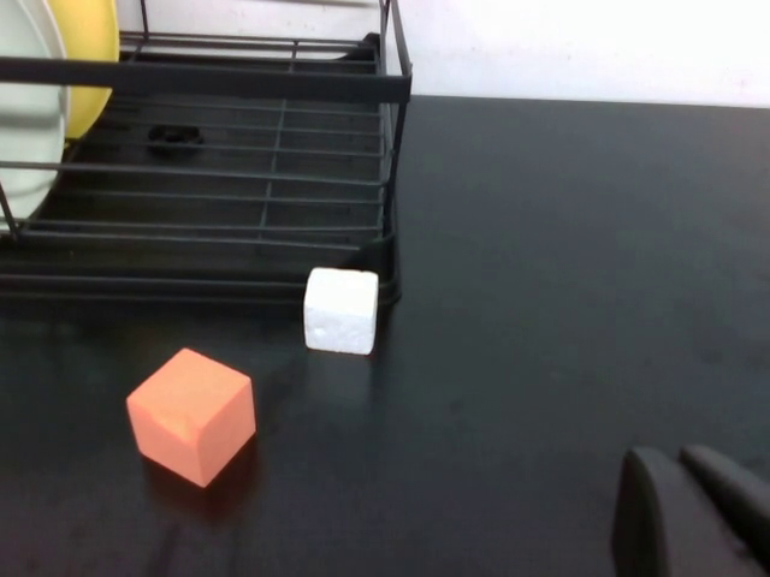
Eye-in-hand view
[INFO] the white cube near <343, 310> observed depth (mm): 317
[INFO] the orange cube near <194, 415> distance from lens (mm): 258
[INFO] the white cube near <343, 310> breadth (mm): 32
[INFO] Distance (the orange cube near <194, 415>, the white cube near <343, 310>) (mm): 85
